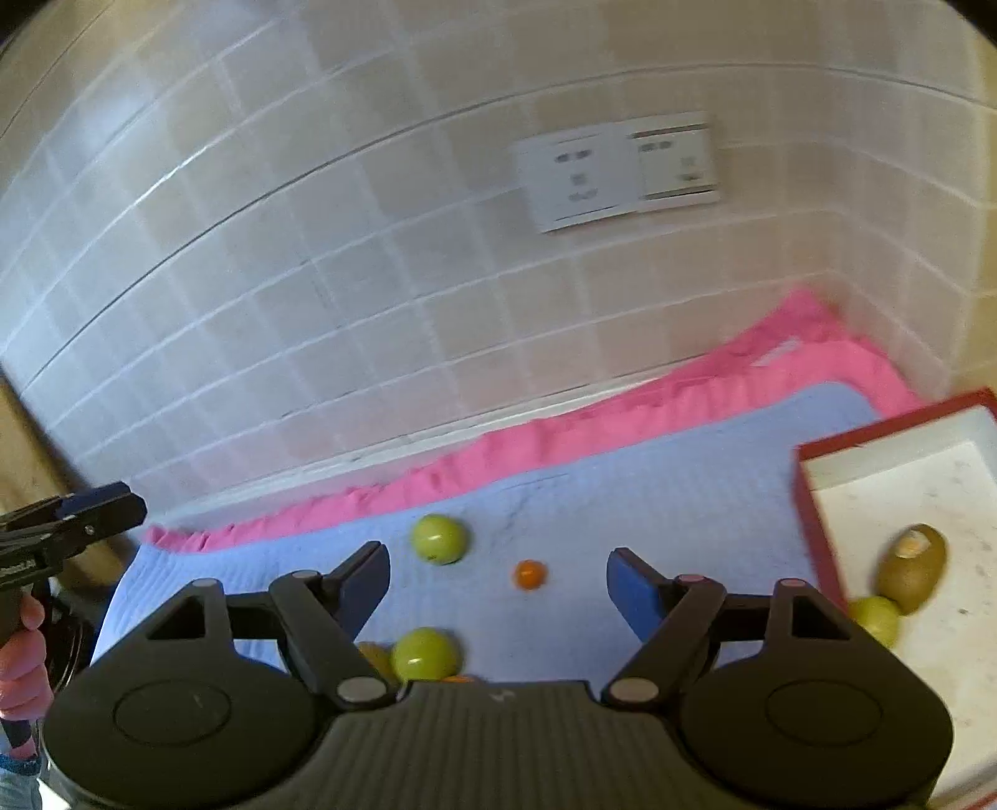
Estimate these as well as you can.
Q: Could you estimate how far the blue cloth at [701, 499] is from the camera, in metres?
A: It's 0.372 metres away.
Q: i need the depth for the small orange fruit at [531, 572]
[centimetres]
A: 35.9 centimetres from the camera.
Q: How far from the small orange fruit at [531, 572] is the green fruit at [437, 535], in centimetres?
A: Roughly 8.8 centimetres in a straight line.
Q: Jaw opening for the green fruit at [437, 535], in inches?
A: Somewhere near 2.0 inches.
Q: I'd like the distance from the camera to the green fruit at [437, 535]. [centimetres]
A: Looks like 39.4 centimetres.
